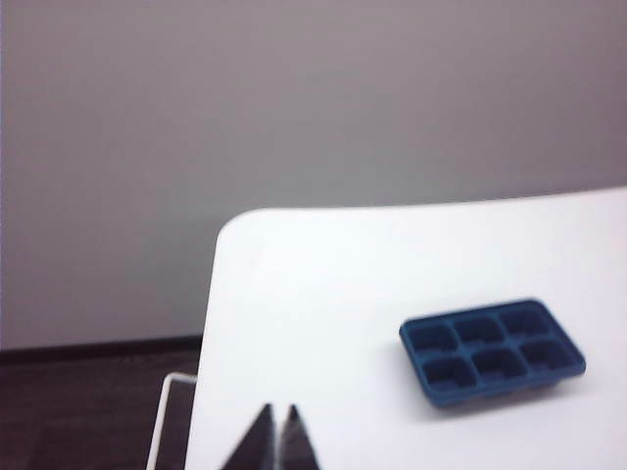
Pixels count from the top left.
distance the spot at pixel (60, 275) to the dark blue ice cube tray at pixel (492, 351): 927 mm
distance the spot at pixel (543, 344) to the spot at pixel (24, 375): 1231 mm
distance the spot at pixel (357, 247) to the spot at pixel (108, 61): 517 mm
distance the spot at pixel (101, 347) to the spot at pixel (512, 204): 1026 mm
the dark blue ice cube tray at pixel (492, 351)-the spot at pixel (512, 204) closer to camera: the dark blue ice cube tray at pixel (492, 351)
